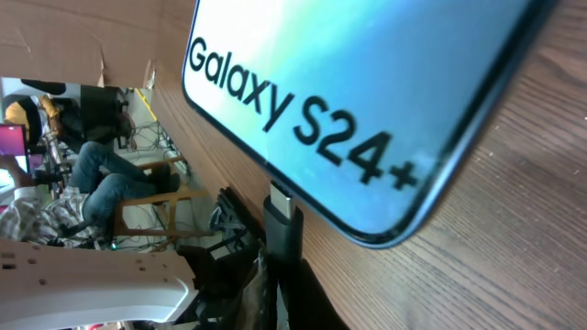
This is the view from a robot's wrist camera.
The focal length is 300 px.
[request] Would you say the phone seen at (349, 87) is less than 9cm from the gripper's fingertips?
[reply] yep
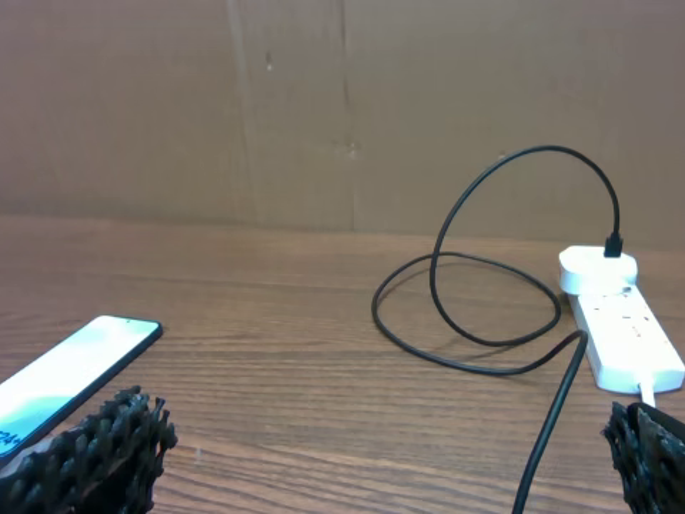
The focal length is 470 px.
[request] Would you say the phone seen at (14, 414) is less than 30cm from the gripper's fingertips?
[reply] nope
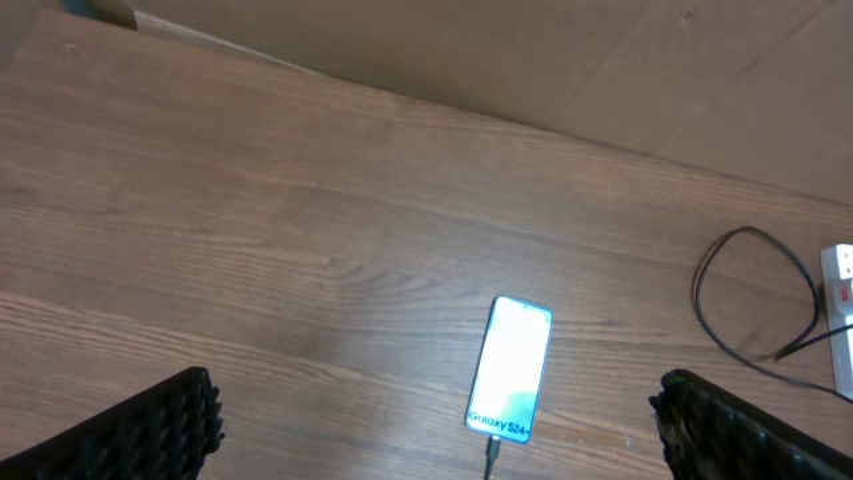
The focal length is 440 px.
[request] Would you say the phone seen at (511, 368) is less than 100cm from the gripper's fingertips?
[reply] yep
